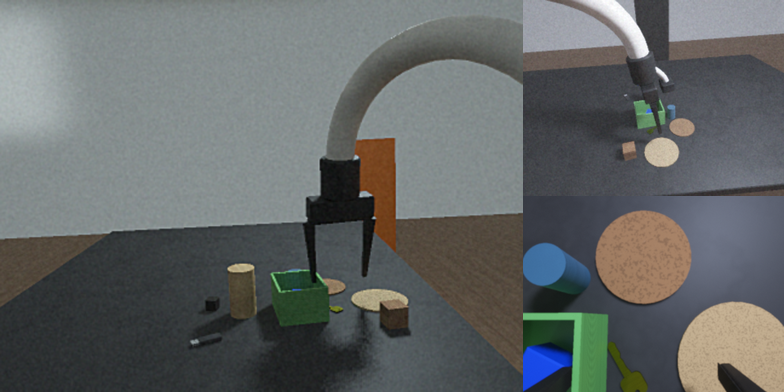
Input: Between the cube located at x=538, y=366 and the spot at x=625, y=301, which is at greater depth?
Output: Looks like the spot at x=625, y=301.
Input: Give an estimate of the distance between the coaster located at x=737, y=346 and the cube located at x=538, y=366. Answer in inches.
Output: roughly 6.1 inches
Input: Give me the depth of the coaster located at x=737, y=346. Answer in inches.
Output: 6.5 inches.
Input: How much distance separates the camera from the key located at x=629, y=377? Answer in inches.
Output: It's roughly 6.5 inches from the lens.
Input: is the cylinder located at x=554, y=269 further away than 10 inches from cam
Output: no
